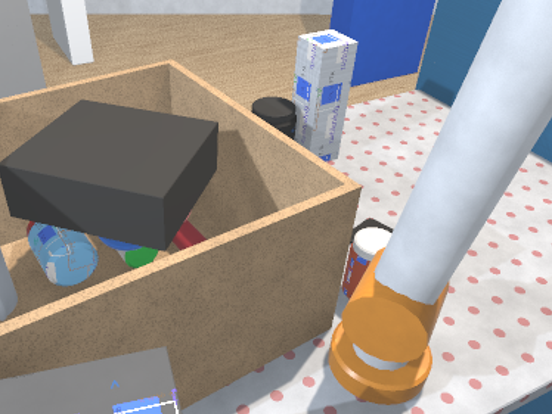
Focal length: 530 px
1. Say the depth of point [391, 270]. Answer in mm.
518
2. Next, the distance between the jar located at [62, 254] and point [371, 223]. Answer in mm.
470
3. Out of point [192, 366] and point [329, 367], which is closer in?
point [192, 366]
4. what is distance of point [238, 152] to the camera
Answer in mm.
704
5. Point [371, 223] or the jar located at [62, 254], farther from camera?
point [371, 223]
6. Depth estimate for point [483, 112], please. Answer in mm.
405
